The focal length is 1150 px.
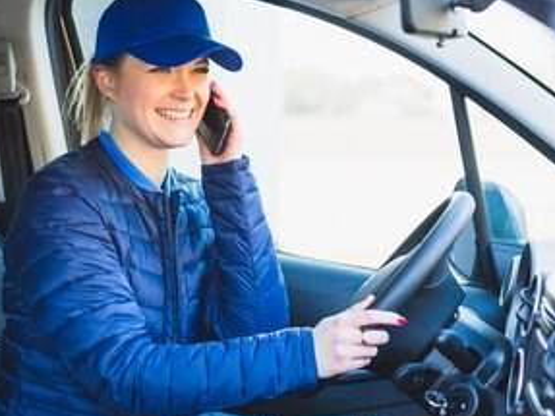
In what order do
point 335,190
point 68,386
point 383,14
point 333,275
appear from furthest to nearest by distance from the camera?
point 335,190 > point 333,275 > point 383,14 > point 68,386

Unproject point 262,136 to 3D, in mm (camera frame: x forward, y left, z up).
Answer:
(4018, 55, 248)

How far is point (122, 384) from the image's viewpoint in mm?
1622

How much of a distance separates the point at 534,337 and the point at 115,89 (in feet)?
2.64

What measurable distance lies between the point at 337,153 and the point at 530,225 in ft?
7.72

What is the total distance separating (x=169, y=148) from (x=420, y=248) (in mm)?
443

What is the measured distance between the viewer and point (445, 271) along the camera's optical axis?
6.48 feet

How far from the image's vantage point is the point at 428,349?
196 centimetres

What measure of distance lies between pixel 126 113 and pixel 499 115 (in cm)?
78

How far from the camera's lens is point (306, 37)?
2591 mm

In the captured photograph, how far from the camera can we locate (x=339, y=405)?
2565 millimetres

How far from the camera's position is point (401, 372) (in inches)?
76.4

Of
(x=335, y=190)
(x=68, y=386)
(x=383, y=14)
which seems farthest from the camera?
(x=335, y=190)

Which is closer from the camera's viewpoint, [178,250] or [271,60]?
[178,250]

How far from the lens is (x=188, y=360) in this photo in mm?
1616

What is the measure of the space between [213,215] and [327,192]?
1.56 metres

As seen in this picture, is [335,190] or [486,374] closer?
[486,374]

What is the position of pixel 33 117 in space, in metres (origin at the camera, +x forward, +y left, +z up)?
(3.08, 0.66, 0.25)

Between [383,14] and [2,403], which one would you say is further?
[383,14]

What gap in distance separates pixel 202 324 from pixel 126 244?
321 millimetres

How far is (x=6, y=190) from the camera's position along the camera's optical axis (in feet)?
10.2

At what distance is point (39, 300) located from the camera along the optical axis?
1.71 metres

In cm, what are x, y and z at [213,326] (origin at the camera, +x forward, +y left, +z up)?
(207, 11, -21)
